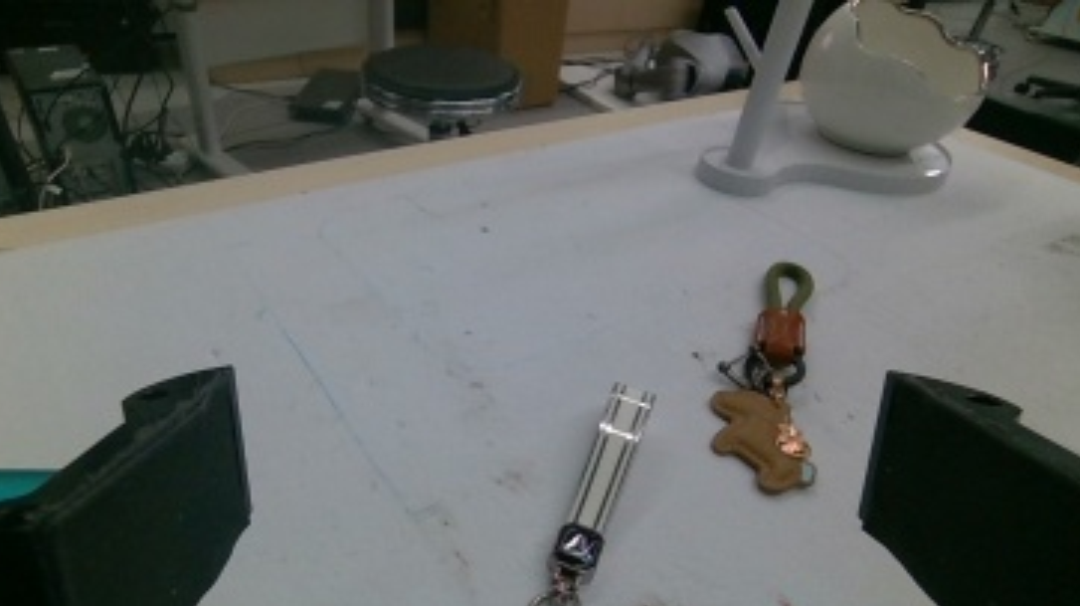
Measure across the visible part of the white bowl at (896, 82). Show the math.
Real size ≈ 12.8 cm
Edges: (806, 54), (973, 109)
Size in pixels = √((973 − 806)² + (109 − 54)²) = 176 px
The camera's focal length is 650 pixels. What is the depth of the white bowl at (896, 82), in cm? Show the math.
Depth = focal length × real size / size in pixels = 650 × 12.8 / 176 = 47.3 cm
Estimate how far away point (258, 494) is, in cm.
24.0
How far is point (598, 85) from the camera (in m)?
2.569
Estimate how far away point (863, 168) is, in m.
0.504
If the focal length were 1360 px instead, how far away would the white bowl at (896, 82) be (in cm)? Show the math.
Depth = focal length × real size / size in pixels = 1360 × 12.8 / 176 = 98.9 cm
